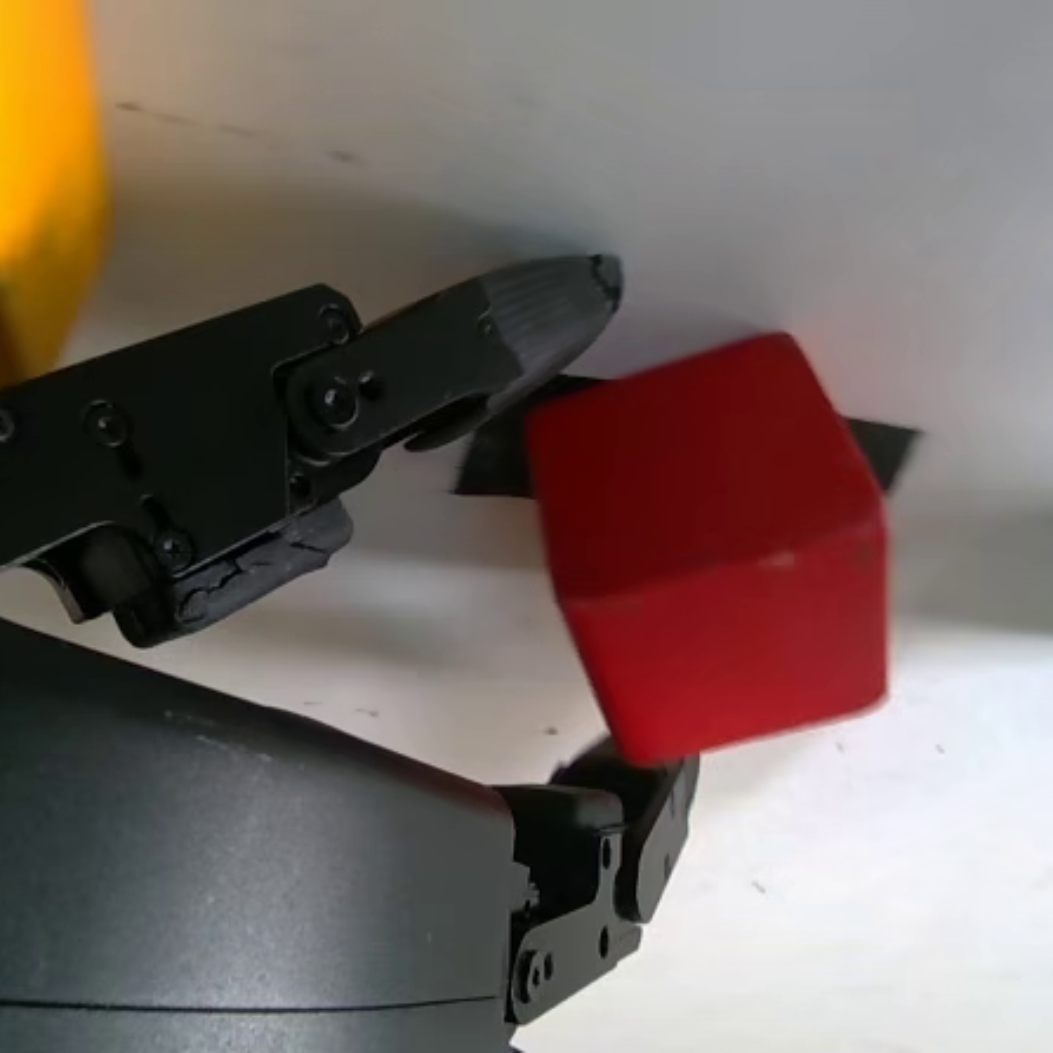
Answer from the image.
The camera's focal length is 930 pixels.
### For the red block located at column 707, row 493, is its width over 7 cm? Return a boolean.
False

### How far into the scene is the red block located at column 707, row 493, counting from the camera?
137 mm

